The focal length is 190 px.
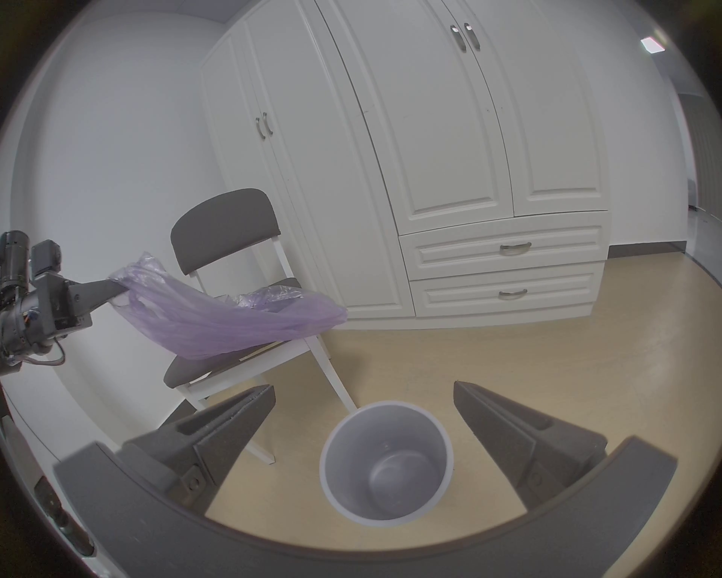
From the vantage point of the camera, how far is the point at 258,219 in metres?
0.597

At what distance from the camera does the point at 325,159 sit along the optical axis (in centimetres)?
62.2

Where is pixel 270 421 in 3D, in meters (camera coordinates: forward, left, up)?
(0.633, 0.353, -0.513)

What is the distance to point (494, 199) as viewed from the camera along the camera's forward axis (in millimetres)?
503

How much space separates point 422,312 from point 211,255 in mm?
840

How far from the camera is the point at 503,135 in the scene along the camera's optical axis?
39.5 cm

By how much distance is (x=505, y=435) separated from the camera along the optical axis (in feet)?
0.160

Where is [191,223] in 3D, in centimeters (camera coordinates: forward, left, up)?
(51.1, 57.4, 22.5)

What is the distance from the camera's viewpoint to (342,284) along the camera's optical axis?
0.890 metres

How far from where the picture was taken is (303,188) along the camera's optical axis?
0.710 m

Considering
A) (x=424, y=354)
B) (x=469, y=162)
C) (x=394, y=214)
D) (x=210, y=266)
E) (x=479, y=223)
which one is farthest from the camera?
(x=210, y=266)

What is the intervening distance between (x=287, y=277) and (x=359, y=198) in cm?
38.8

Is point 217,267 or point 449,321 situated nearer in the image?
point 449,321

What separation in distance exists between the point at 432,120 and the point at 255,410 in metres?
0.724

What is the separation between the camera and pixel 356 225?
0.720m

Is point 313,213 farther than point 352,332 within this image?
No

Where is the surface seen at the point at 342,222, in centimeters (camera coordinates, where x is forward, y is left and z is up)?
(73.2, 7.2, 26.3)

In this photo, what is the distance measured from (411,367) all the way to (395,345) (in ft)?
0.494

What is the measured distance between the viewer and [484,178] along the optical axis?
1.591 ft

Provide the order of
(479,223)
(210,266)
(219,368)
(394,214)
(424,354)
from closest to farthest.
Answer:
(219,368)
(479,223)
(394,214)
(424,354)
(210,266)

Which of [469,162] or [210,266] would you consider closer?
[469,162]

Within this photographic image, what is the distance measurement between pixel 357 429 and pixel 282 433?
0.409 m

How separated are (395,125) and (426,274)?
20.69 inches
